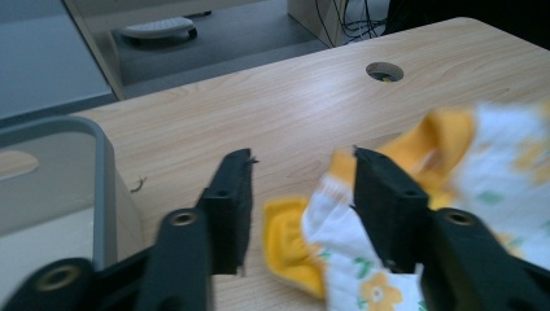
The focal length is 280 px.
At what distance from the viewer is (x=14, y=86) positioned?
3.305ft

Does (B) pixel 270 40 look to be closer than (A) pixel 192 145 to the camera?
No

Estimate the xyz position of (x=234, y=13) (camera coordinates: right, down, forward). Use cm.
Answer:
(-27.2, -94.0, 185.1)

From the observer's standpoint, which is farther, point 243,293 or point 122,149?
point 122,149

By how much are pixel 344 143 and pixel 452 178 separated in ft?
0.335

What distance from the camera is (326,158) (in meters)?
0.275

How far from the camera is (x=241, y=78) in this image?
1.213 ft

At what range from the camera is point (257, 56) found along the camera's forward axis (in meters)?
1.484

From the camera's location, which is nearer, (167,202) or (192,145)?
(167,202)

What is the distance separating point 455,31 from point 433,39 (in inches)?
2.02

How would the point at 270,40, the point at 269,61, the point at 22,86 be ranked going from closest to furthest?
the point at 22,86 < the point at 269,61 < the point at 270,40

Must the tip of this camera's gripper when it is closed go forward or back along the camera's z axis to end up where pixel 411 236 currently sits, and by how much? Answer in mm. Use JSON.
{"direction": "back", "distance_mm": 42}

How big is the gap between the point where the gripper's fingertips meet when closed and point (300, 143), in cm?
17.8

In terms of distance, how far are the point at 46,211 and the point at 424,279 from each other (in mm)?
269

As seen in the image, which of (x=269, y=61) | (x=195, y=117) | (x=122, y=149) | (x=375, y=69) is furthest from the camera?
(x=269, y=61)

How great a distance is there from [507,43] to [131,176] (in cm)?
54.3

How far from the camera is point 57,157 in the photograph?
19.8 cm

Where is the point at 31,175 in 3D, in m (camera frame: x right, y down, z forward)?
(-0.175, 0.014, 0.200)

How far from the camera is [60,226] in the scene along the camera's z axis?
226 millimetres

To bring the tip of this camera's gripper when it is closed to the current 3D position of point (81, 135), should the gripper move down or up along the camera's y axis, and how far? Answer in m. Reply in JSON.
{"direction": "up", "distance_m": 0.021}

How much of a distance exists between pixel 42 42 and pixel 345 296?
49.78 inches

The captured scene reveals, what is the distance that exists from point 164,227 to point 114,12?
1.274m

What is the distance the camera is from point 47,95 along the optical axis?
1081 mm

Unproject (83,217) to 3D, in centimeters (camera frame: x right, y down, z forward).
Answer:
(-15.9, 5.1, 23.2)

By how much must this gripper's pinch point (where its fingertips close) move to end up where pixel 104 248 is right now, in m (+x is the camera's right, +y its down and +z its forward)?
(-0.086, 0.034, 0.011)

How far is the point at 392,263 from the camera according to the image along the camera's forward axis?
2.96 inches

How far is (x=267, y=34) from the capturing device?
1.652 meters
